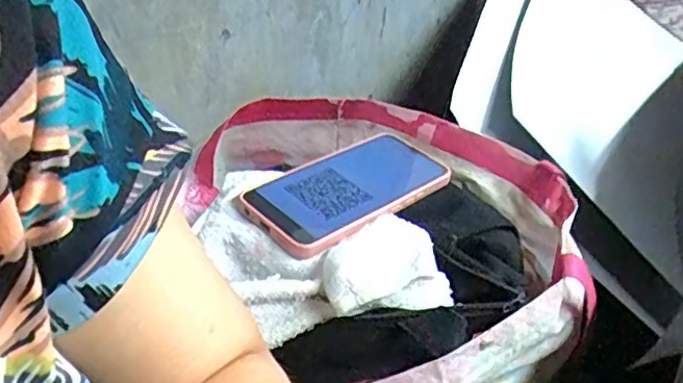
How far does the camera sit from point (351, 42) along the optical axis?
0.876 meters

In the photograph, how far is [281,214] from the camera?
1.457 feet

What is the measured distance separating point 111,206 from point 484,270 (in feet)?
0.903

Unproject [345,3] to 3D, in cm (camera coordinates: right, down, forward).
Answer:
(0.5, -25.3, 83.3)

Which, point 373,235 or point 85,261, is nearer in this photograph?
point 85,261

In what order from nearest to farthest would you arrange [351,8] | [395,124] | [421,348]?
[421,348], [395,124], [351,8]

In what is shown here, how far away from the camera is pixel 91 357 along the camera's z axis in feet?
0.780

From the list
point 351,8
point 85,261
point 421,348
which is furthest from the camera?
point 351,8

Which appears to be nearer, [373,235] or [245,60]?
[373,235]

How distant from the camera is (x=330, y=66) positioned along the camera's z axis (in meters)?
0.852

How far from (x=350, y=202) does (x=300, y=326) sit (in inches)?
4.13

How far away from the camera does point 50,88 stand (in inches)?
7.72

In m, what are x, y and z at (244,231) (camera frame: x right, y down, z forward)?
(-0.069, 0.028, 0.439)

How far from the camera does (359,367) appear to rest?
376 millimetres

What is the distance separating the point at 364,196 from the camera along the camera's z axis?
470mm

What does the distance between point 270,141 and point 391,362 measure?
31.2 cm

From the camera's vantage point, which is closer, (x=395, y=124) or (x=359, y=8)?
(x=395, y=124)

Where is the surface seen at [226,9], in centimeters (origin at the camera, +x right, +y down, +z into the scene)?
(-12.3, -19.4, 66.3)

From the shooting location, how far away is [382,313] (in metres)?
0.390

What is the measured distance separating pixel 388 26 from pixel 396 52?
0.168 ft

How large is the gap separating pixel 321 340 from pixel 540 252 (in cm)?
22.0

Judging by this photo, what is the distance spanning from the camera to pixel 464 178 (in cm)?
55.9
